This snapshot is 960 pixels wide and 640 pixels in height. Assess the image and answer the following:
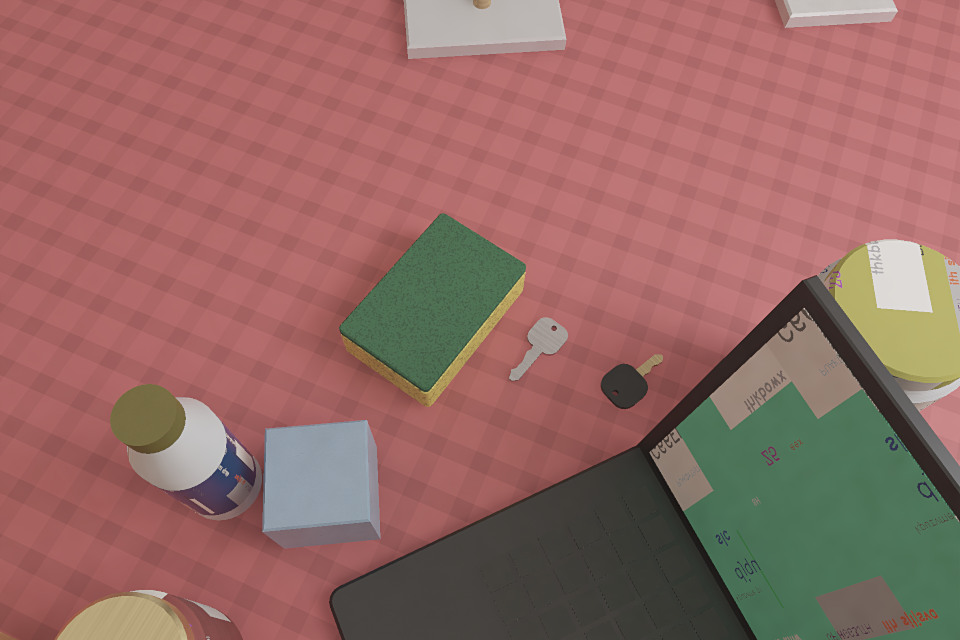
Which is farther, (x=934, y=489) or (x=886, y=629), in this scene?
(x=886, y=629)

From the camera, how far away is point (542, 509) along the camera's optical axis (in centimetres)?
45.3

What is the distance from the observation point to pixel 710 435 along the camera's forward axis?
399 millimetres

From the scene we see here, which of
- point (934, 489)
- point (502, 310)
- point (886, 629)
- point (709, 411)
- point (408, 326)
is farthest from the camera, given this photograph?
point (502, 310)

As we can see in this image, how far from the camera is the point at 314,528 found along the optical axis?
407 mm

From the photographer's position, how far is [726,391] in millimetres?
376

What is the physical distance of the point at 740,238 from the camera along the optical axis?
1.813 ft

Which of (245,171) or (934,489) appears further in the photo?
(245,171)

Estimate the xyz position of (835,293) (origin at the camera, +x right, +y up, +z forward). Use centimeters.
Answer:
(16.9, 1.3, 36.1)

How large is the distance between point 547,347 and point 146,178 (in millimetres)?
324

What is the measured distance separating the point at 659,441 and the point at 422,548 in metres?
0.152

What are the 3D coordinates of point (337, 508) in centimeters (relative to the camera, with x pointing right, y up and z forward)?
(-7.6, -10.1, 40.7)

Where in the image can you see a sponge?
[433, 308]

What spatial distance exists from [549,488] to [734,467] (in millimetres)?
116

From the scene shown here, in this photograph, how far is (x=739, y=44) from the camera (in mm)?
635

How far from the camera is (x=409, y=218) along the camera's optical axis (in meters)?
0.555

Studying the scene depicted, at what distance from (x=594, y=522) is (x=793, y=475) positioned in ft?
0.441

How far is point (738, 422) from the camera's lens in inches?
14.76
